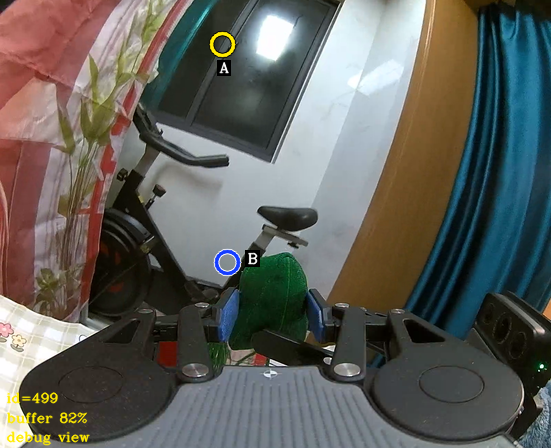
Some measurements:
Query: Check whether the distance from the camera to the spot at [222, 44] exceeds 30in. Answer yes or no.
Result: Yes.
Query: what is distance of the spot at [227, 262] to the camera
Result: 52.7in.
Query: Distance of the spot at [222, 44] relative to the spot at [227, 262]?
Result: 50.6in.
